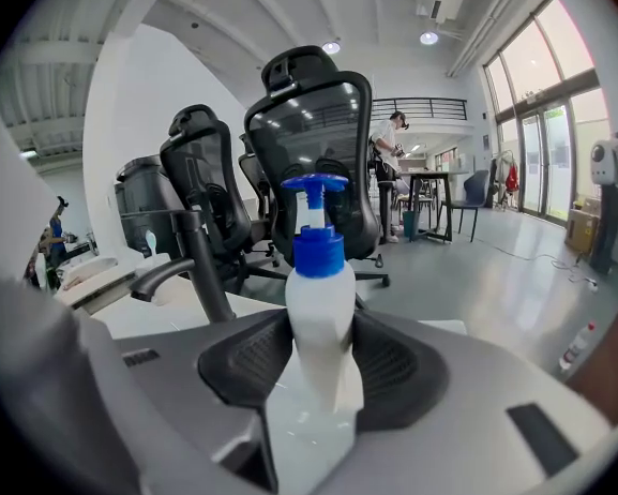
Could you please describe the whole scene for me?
A gripper in the foreground holds a white pump bottle with a blue top, next to a dark faucet. Behind it are black mesh office chairs, and a person in a white top stands near a dark table. The room is bright, with a high white ceiling, a railing on an upper level and tall windows on the right.

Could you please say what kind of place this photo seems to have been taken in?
It seems to be a spacious indoor workspace or office with a smooth grey floor.

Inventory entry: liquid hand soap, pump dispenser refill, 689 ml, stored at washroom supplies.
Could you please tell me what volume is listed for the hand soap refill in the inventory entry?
The listed volume is 689 ml.

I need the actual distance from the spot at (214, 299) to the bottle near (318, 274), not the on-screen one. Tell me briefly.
Approximately 7.7 inches.

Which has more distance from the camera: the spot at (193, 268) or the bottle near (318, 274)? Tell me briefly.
The spot at (193, 268) sits farther back.

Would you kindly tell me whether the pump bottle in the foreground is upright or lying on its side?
The pump bottle is upright.

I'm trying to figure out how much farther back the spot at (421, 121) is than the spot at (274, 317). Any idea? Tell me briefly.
132.5 inches farther.

